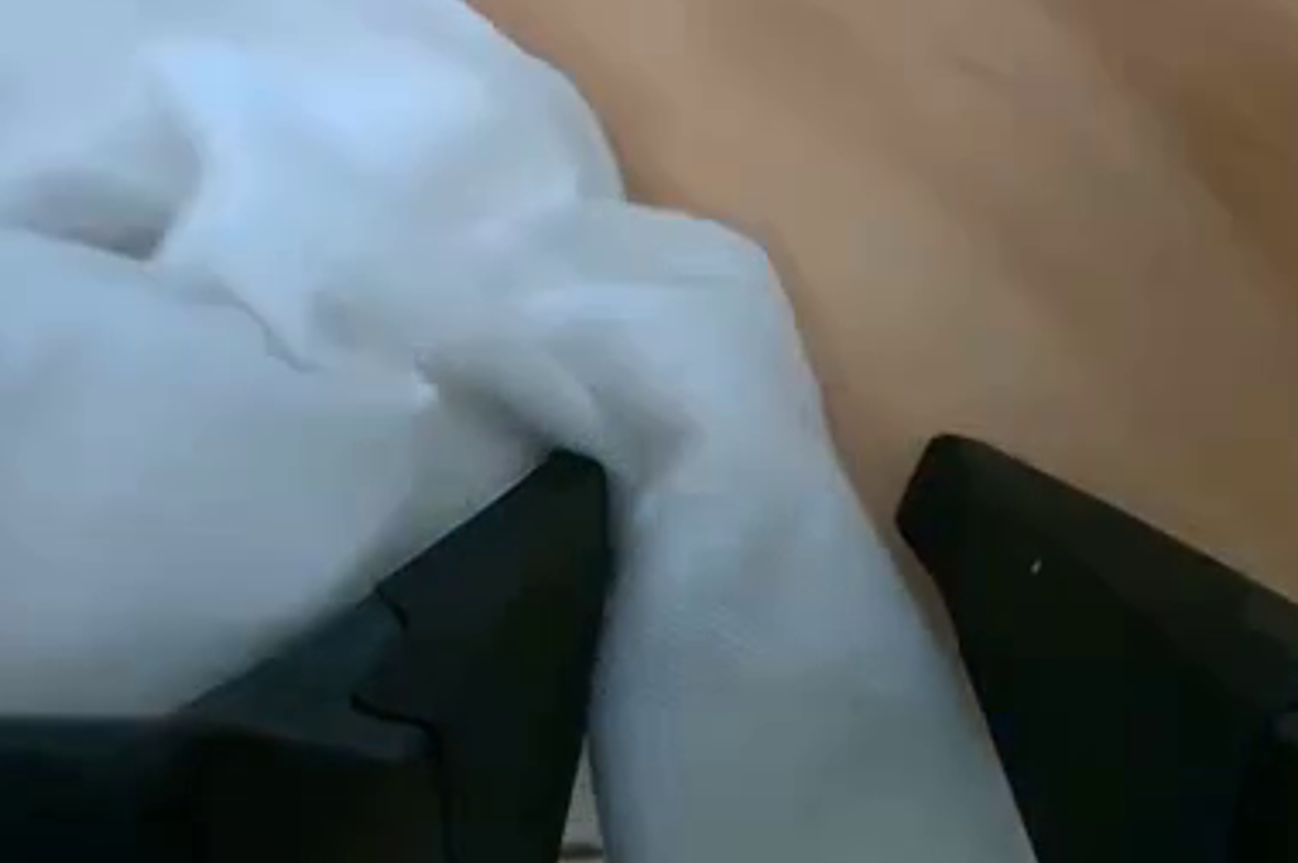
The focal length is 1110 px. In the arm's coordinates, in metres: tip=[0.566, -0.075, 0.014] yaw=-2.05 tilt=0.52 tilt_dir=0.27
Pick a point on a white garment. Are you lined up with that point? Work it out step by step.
White garment: at (738, 597)
Spot straight below the gripper: (796, 492)
Error right in the image ≈ -0.003 m
Error up in the image ≈ -0.008 m
Image right, in the arm's axes = (cos(yaw), sin(yaw)) = (cos(-2.05), sin(-2.05)) = (-0.461, -0.887)
Image up, in the arm's axes = (-sin(yaw), cos(yaw)) = (0.887, -0.461)
Move = error right * image right + error up * image up = -0.003 * (-0.461, -0.887) + (-0.008) * (0.887, -0.461) = (-0.006, 0.006) m
New position = tip + move = (0.566, -0.075) + (-0.006, 0.006) = (0.560, -0.069) m
Length of the move = sqrt((-0.006)^2 + 0.006^2) = 0.008 m
Lined up (within 0.02 m)? 0.008 < 0.02, so yes
